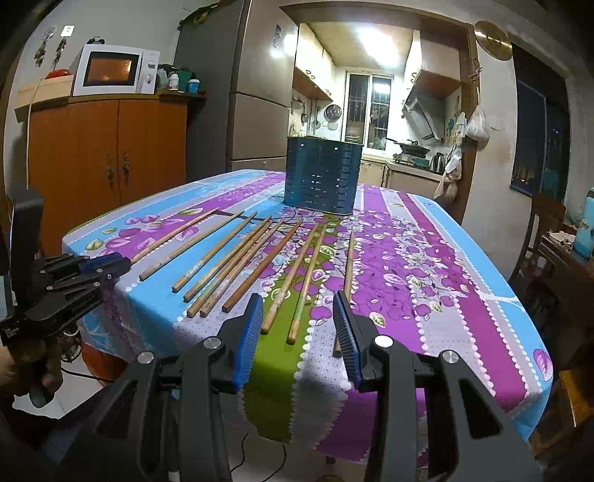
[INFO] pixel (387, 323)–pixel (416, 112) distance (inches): 113.2
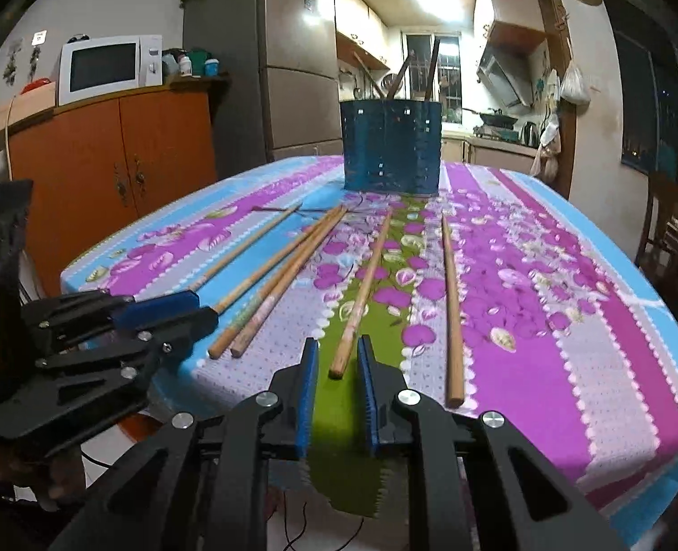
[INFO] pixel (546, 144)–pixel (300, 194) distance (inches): 59.2
